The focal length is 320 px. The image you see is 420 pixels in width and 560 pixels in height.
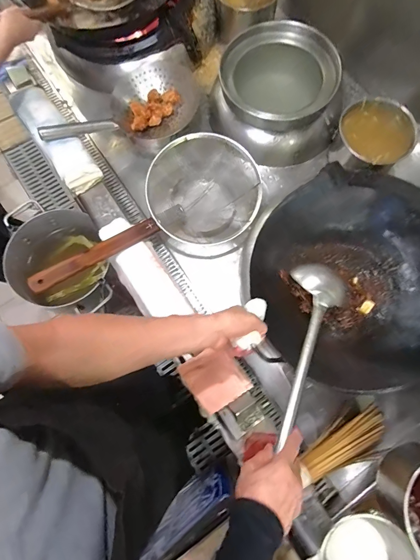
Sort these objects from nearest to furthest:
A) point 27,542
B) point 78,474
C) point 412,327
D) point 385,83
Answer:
point 27,542, point 78,474, point 412,327, point 385,83

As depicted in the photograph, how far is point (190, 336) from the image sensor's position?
1.671ft

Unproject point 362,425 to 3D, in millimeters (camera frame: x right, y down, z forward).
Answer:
(323, 309, 673)

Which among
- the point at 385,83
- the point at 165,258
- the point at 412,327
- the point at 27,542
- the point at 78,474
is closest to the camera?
the point at 27,542

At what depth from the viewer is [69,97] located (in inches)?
40.14

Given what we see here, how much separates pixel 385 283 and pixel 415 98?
2.184 feet

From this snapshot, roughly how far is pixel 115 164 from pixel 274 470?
90.5cm

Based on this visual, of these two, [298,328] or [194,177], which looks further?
[194,177]

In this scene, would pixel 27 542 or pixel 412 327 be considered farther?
pixel 412 327

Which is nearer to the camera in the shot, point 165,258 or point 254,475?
point 254,475

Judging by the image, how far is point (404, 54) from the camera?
0.96 metres

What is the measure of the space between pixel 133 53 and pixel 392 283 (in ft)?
3.06

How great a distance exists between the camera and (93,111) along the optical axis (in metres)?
1.01

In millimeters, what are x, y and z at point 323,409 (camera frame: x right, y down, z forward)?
(272, 312, 763)

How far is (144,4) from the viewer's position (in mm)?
882

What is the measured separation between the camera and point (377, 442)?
68.5 cm

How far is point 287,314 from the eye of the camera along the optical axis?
745mm

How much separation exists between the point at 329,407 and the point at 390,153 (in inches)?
25.27

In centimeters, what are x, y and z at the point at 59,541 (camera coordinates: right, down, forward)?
(-12.0, 20.9, 25.4)

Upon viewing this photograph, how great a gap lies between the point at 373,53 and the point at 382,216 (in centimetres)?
63.9

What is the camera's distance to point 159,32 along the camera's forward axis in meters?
0.90

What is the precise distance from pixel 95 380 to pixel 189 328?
0.15 metres

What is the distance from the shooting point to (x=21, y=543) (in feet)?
0.73
